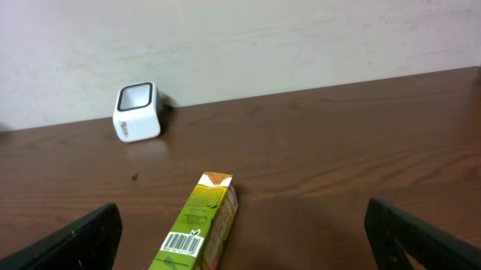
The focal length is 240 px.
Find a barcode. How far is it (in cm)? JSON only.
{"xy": [181, 243], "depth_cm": 21.8}
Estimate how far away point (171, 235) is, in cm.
22.7
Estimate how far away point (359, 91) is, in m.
0.555
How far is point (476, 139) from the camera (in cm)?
35.9
